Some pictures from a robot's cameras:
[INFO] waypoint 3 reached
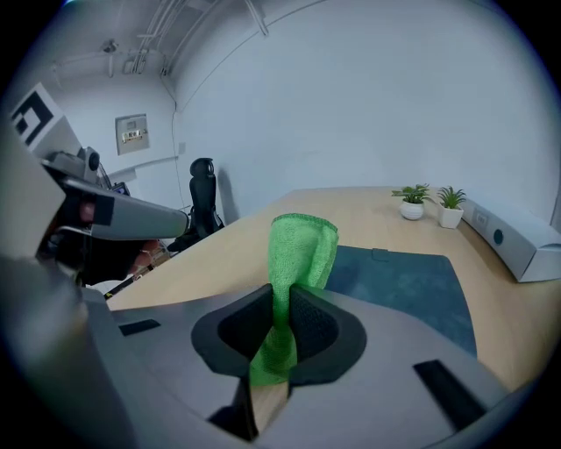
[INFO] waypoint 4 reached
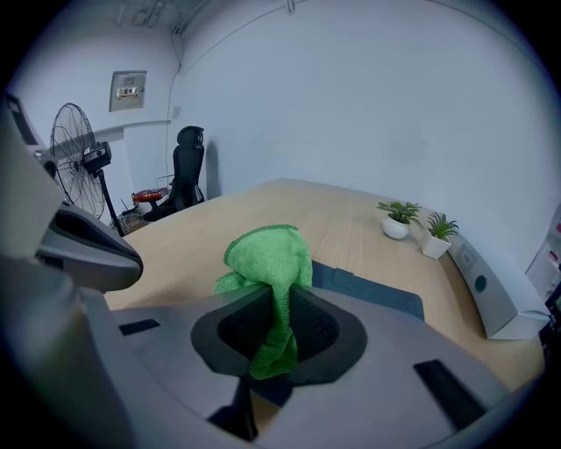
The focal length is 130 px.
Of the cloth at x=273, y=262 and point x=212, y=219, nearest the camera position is the cloth at x=273, y=262.
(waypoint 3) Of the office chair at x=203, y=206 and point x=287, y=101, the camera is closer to point x=287, y=101.
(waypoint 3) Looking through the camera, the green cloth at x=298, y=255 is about 10.5 cm away.
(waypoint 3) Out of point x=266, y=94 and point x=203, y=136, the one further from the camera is point x=203, y=136.
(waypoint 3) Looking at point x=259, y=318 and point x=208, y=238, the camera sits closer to point x=259, y=318.
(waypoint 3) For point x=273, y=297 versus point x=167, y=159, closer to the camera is point x=273, y=297.
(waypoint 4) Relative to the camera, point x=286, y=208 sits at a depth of 37.6 cm.
